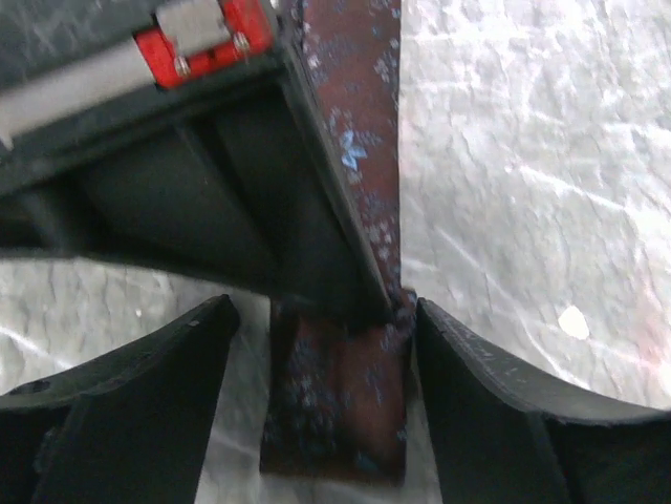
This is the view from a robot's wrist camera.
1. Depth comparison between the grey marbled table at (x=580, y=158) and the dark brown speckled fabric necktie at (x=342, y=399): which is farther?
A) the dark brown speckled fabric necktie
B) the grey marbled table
B)
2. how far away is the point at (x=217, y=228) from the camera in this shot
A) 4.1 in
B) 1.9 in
A)
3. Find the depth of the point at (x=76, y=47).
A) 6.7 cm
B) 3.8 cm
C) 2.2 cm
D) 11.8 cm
A)
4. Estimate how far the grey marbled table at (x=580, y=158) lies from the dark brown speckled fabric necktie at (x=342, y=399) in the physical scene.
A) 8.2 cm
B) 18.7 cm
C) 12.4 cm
C)
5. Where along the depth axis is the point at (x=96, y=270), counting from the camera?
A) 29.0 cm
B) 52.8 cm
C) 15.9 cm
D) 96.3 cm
C)
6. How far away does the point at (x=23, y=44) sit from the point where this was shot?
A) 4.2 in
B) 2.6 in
B)
